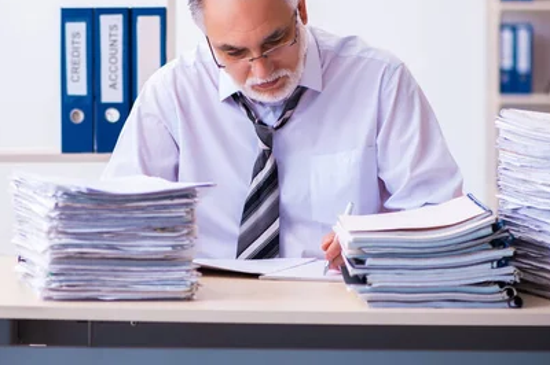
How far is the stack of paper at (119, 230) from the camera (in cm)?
159.4
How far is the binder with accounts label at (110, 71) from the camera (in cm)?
284.6
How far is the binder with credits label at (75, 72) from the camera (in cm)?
285.0
